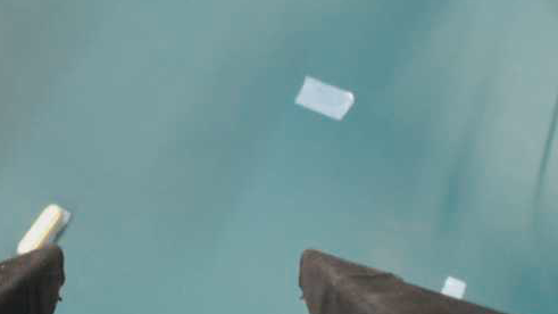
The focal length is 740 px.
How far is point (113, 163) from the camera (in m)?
0.334
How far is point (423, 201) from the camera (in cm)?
36.7
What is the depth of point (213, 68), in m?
0.365
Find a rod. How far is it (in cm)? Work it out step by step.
Position in the image: (43, 228)
Opposite edges: (30, 224), (57, 243)
Size in the image = √((57 - 30)² + (243 - 224)²) = 33 px
True size ≈ 1.4 cm
Depth = focal length × true size / size in the image = 740 × 1.4 / 33 = 31.4 cm
